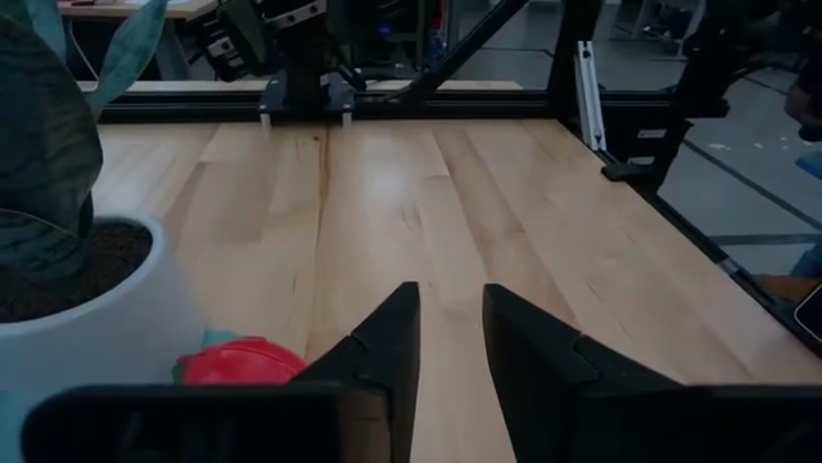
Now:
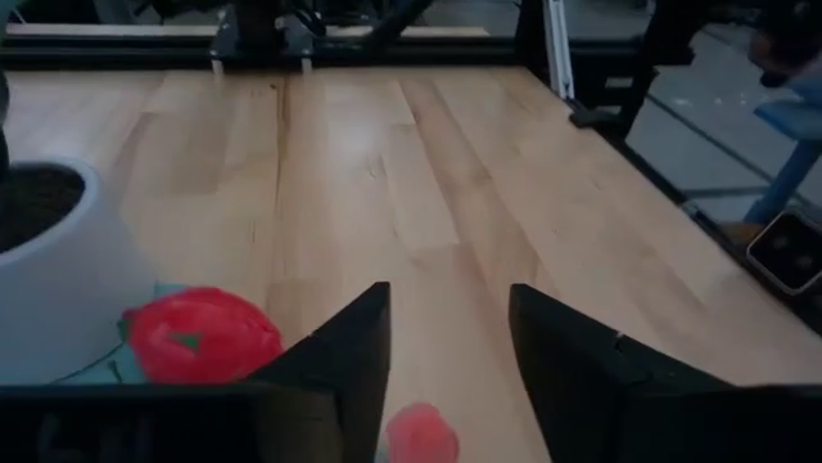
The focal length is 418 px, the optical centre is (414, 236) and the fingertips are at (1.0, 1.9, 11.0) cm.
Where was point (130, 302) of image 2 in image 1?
[183, 348]
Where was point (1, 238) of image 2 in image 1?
[82, 287]
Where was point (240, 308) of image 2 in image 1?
[283, 356]
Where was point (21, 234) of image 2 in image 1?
[97, 284]
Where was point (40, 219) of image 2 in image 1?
[115, 269]
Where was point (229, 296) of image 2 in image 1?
[272, 345]
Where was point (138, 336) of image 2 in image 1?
[190, 380]
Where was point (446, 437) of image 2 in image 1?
out of view
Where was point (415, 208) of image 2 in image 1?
[449, 259]
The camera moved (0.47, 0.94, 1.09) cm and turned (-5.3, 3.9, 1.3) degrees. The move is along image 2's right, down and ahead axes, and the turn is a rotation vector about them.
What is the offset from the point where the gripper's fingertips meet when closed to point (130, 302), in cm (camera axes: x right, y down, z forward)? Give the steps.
Same point in image 1: (183, 348)
Lens distortion: small
Corrected for the turn = (183, 348) rotated by (5.3, -3.9, -1.3) degrees = (152, 317)
Parallax in x = 152 - 130 = 22 px
Pixels from centre = 152 - 414 = -262 px
Depth = (focal length · move right - pixels from centre · move ahead) / parallax = (418 · 0.47 - (-262) · 1.09) / 22 = (196.46 - (-285.58)) / 22 = 482.04 / 22 = 21.9 cm
Right of the camera ≈ -15.1 cm
Down from the camera ≈ 3.5 cm
From the fingertips = (right, down, depth) - fingertips = (-15.1, 3.5, 21.9) - (1.0, 1.9, 11.0) = (-16.1, 1.6, 10.9) cm
Between the fingers? no
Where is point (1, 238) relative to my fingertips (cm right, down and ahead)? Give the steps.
Same point in image 1: (82, 287)
Lens distortion: small
Corrected for the turn = (82, 287) rotated by (5.3, -3.9, -1.3) degrees = (37, 258)
Parallax in x = 37 - 1 = 36 px
Pixels from centre = 37 - 414 = -377 px
Depth = (focal length · move right - pixels from centre · move ahead) / parallax = (418 · 0.47 - (-377) · 1.09) / 36 = (196.46 - (-410.93)) / 36 = 607.39 / 36 = 16.9 cm
Right of the camera ≈ -16.9 cm
Down from the camera ≈ 0.1 cm
From the fingertips = (right, down, depth) - fingertips = (-16.9, 0.1, 16.9) - (1.0, 1.9, 11.0) = (-17.9, -1.8, 5.9) cm
Between the fingers? no
